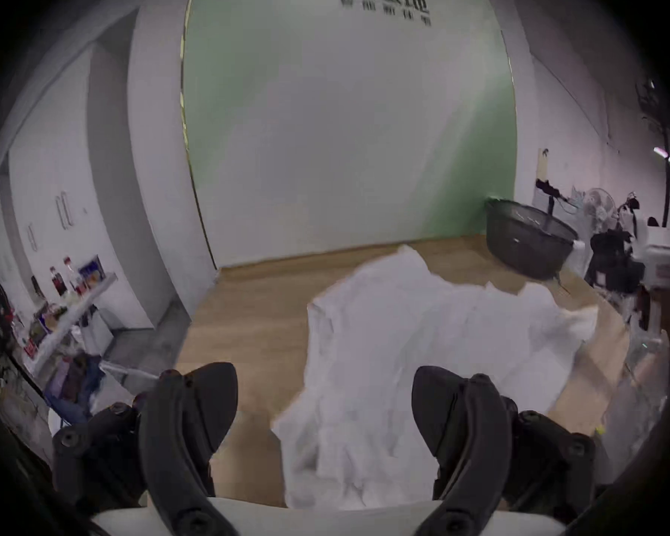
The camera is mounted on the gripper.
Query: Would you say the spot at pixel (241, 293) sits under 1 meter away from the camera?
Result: Yes.
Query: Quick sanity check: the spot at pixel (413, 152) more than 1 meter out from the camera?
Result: No.
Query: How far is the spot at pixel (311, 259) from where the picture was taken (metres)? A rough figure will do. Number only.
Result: 0.58
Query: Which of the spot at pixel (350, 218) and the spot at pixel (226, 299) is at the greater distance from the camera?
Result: spot at pixel (350, 218)
